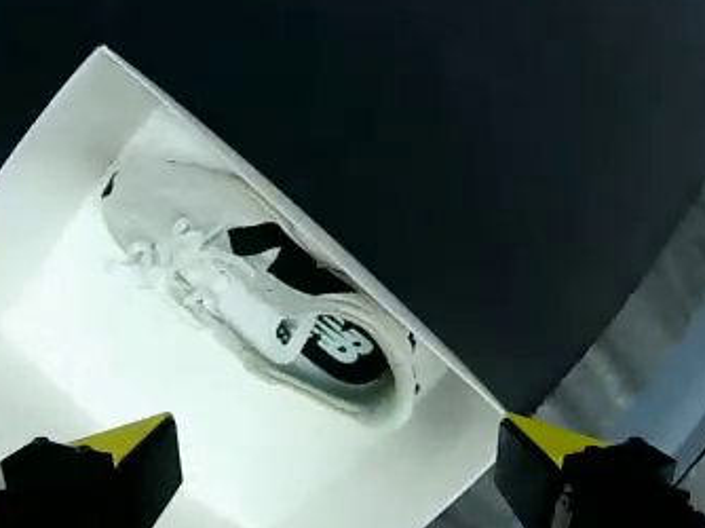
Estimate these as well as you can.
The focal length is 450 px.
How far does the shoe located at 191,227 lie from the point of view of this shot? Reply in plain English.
The camera sees the shoe located at 191,227 at a depth of 12.1 in.
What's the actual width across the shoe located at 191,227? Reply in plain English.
The shoe located at 191,227 measures 3.5 in across.
